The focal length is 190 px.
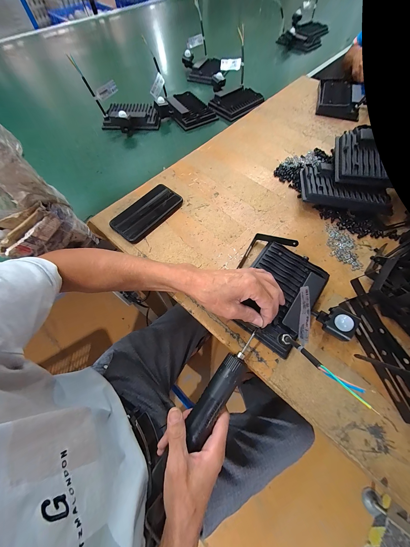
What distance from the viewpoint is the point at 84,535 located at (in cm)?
18.8

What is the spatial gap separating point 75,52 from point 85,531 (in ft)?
6.352

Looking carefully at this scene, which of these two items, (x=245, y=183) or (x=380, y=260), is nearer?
(x=380, y=260)

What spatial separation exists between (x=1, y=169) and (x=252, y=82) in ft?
3.235

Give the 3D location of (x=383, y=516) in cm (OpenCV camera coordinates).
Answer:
(71.8, 98.1, 78.6)

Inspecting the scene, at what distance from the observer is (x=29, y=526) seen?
153 mm

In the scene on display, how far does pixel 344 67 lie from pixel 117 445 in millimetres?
1508

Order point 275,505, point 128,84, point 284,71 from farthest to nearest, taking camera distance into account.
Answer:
1. point 128,84
2. point 284,71
3. point 275,505

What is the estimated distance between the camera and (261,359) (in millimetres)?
307

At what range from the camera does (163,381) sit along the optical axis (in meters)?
0.487

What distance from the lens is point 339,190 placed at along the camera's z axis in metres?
0.418

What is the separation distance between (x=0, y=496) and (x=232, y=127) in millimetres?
799

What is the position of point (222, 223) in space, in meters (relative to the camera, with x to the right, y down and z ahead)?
(0.039, -0.110, 0.432)

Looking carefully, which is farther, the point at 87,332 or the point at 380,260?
the point at 87,332

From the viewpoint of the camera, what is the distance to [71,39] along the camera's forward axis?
3.923 ft

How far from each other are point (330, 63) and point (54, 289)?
138.4 cm

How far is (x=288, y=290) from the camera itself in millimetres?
336

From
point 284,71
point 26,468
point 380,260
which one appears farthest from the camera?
point 284,71

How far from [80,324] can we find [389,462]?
1.306 meters

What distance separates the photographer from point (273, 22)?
3.170 feet

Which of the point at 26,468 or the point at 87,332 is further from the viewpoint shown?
the point at 87,332

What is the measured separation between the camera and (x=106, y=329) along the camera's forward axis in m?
1.143

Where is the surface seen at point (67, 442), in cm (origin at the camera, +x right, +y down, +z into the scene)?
(-15.7, 19.3, 22.3)
